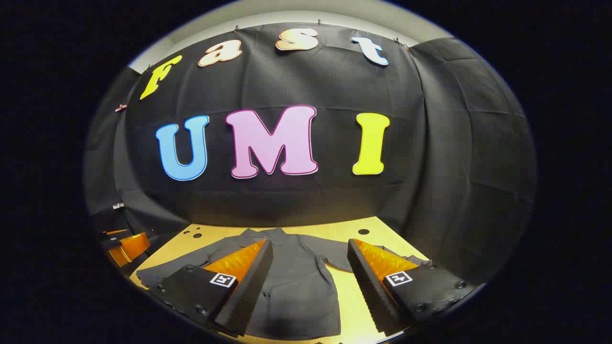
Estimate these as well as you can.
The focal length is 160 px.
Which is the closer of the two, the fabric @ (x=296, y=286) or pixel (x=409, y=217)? the fabric @ (x=296, y=286)
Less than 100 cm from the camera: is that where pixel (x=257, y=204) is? yes
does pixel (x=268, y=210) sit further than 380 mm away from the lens yes
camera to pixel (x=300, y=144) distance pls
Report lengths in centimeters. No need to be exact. about 60 cm
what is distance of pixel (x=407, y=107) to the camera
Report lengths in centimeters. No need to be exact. about 63 cm
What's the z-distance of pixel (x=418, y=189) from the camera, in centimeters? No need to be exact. about 72 cm
